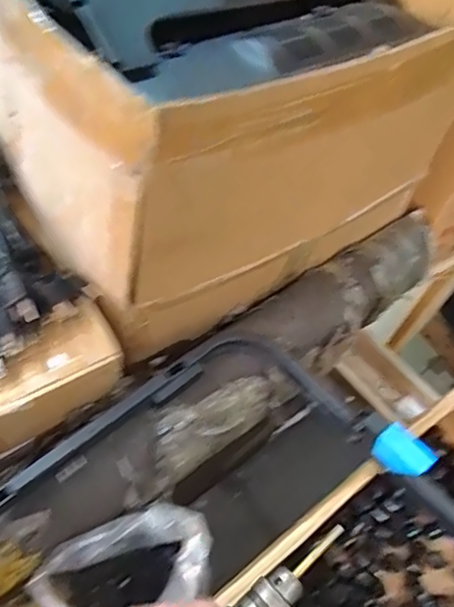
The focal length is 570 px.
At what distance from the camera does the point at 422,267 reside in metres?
0.92

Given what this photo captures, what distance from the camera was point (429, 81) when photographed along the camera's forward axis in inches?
25.65

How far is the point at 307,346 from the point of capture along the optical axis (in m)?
0.75

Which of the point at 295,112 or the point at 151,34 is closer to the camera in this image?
the point at 295,112

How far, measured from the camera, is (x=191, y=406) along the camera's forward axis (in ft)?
2.22

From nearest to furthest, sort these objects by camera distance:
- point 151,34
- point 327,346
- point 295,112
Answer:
point 295,112
point 151,34
point 327,346

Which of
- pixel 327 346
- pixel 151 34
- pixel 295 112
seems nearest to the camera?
pixel 295 112

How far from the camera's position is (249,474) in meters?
0.93

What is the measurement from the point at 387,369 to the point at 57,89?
0.73m

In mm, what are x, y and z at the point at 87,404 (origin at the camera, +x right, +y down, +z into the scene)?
(-164, 117, 650)

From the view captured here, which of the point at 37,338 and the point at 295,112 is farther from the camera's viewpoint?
the point at 37,338

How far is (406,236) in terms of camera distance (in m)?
0.92

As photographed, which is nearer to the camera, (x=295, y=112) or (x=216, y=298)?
(x=295, y=112)

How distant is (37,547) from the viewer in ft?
1.92

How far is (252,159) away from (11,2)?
0.28m

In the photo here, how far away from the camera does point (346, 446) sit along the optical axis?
84.5 centimetres

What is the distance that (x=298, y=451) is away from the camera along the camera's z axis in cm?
88.8

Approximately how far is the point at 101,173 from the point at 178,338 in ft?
0.88

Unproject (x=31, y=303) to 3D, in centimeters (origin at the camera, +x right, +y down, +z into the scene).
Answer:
(-21.4, 0.0, 59.9)

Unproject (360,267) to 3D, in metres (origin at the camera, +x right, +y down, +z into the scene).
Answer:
(0.190, -0.052, 0.847)

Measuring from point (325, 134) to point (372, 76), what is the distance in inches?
2.60

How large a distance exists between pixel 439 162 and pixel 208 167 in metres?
0.49

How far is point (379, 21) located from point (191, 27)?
254 mm
